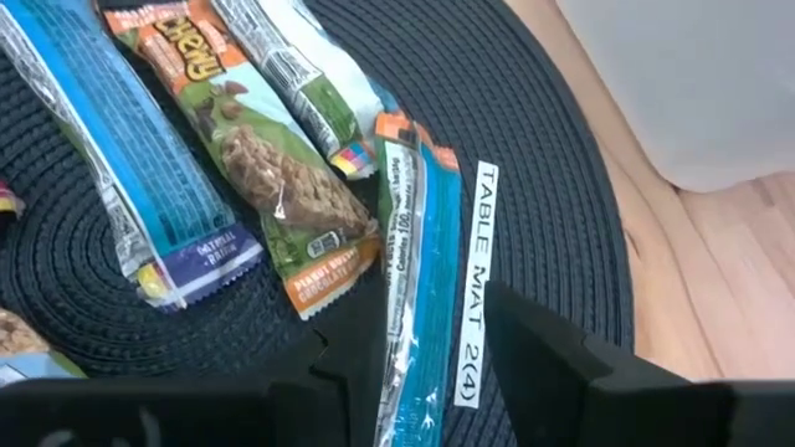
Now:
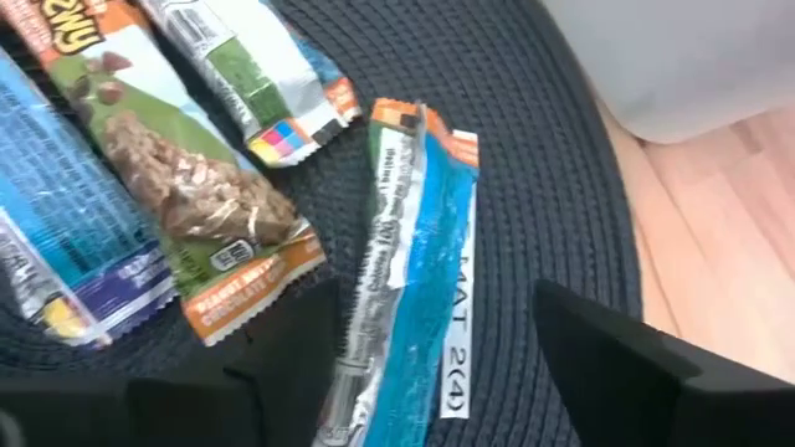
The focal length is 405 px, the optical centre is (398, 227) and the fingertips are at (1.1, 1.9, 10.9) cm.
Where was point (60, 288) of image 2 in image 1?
[153, 255]
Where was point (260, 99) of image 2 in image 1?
[341, 124]
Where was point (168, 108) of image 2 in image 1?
[277, 125]
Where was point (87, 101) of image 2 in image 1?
[211, 116]
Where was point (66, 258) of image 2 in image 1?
[162, 231]
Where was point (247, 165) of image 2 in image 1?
[333, 174]
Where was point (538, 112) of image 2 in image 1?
[550, 152]
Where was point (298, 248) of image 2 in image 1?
[368, 245]
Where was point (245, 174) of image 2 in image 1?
[334, 180]
